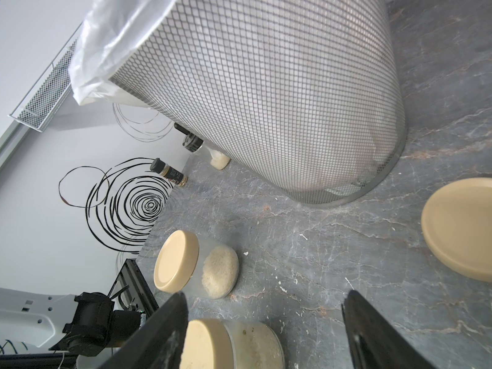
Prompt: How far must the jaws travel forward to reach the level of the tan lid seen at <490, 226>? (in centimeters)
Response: ~7.9 centimeters.

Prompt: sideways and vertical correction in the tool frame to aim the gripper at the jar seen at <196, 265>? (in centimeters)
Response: Left 10.1 centimeters; down 14.2 centimeters.

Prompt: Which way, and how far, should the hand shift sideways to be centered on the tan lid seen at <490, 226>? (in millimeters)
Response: Right 187 millimeters.

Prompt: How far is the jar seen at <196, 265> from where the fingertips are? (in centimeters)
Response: ~23.1 centimeters.

